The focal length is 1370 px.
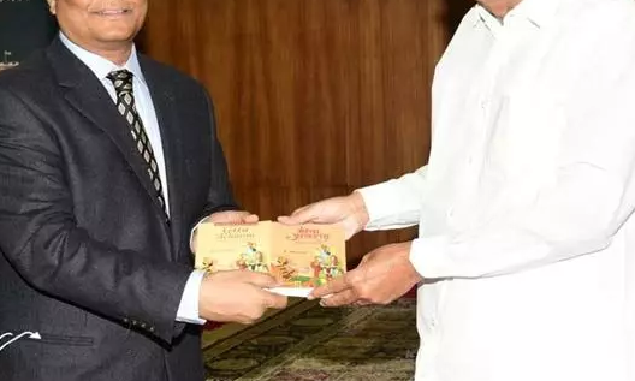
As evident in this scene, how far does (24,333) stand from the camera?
2286 millimetres

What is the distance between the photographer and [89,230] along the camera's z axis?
230 cm

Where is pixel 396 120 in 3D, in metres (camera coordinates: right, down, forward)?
(0.45, -0.40, 7.80)

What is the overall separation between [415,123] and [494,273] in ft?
19.0

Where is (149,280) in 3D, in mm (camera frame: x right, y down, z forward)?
(-275, 148, 2247)

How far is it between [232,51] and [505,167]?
610 centimetres

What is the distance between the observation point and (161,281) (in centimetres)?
225

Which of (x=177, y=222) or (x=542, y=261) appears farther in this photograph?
(x=177, y=222)

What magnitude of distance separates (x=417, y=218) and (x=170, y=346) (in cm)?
57

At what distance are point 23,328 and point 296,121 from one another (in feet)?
18.8

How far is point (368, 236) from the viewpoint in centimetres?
787

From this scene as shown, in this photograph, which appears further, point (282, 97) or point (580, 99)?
point (282, 97)

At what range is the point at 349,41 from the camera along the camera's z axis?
7.82 metres

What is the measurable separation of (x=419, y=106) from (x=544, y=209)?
583cm

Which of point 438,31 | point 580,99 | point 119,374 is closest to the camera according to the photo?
point 580,99

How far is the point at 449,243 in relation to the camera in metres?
2.05

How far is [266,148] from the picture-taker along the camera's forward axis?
8.03m

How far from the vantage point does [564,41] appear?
197cm

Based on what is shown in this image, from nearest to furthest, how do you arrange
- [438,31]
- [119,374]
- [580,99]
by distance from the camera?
[580,99] → [119,374] → [438,31]

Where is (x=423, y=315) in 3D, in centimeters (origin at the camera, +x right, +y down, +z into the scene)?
(17, 20, 217)

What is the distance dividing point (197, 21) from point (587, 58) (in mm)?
6262

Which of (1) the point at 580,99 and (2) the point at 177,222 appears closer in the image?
(1) the point at 580,99

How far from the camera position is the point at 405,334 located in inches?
220
